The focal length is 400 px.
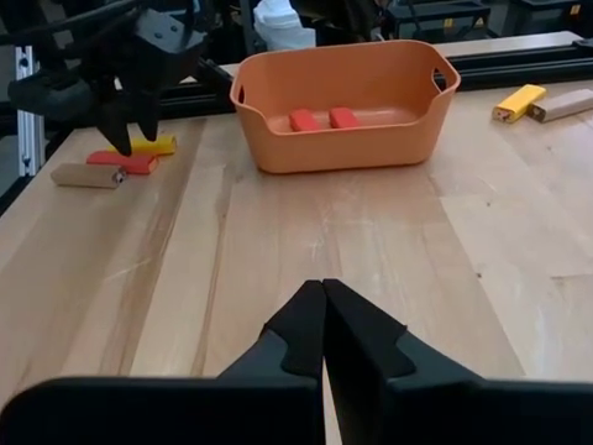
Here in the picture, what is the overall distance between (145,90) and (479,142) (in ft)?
1.069

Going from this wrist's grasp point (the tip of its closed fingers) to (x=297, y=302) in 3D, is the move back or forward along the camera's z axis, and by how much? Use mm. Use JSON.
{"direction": "back", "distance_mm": 22}

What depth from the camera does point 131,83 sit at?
0.338 meters

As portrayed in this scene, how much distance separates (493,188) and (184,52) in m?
0.286

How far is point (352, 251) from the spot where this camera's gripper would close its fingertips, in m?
0.202

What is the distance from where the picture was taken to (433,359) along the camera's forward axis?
0.207 ft

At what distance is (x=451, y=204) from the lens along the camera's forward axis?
13.41 inches

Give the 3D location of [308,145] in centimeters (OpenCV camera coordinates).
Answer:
(1.0, -7.0, 36.4)

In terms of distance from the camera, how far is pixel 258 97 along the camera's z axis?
0.448 metres

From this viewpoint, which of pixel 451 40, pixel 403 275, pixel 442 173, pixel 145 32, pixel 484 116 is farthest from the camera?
pixel 451 40

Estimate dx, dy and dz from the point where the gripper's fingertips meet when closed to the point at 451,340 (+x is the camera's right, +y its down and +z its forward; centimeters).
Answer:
(8.7, 5.3, 13.6)

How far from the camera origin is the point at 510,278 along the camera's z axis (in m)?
0.276

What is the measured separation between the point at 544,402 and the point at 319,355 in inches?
1.37

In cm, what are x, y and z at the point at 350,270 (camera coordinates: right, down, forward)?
(3.9, 3.5, 29.4)

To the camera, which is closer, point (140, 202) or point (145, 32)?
point (145, 32)

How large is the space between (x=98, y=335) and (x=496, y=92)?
0.503 m

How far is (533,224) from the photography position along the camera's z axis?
1.035 ft

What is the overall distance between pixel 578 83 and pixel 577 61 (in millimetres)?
30

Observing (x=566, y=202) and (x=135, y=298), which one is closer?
(x=135, y=298)

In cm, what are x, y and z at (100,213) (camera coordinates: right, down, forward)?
(-18.7, -0.9, 37.4)

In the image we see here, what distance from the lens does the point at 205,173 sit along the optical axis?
41.2 centimetres

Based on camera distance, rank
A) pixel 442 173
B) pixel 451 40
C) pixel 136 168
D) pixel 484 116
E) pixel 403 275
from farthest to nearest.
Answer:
1. pixel 451 40
2. pixel 484 116
3. pixel 136 168
4. pixel 442 173
5. pixel 403 275

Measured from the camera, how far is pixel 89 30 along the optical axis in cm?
30.7

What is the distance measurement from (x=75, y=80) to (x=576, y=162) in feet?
1.447

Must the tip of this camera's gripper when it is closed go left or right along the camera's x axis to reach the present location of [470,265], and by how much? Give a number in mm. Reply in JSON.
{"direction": "right", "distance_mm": 116}

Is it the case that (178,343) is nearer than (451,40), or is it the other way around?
(178,343)

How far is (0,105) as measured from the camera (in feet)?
1.778
